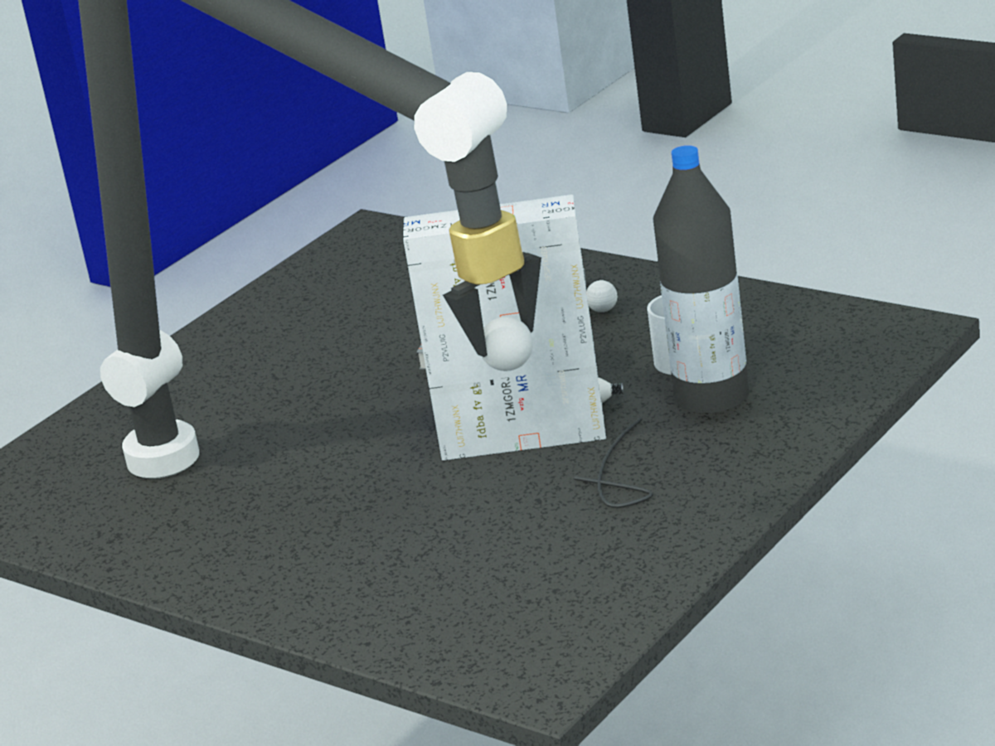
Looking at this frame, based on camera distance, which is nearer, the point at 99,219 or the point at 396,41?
the point at 99,219

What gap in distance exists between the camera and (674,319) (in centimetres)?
272.0

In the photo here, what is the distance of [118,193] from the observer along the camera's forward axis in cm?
263.0

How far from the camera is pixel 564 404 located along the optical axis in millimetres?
2717

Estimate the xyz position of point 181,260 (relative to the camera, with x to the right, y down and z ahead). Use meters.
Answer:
(-0.647, -0.230, 4.884)

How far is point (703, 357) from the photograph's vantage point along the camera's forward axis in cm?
272.6

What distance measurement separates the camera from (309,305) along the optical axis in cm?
315.9

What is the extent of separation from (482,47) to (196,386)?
2486mm

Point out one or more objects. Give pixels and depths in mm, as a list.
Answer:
- box (560,337): 2677 mm

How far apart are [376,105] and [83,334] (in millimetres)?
1000

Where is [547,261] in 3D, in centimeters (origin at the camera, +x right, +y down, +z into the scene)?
(5.5, -12.3, 263.2)

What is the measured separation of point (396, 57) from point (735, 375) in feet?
2.005

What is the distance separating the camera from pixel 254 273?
4.778 meters

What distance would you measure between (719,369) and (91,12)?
0.808 m

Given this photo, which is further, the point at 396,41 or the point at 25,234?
the point at 396,41

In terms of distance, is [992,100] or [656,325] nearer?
[656,325]

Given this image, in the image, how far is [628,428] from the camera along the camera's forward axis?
2747mm

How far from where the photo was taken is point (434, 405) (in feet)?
8.907
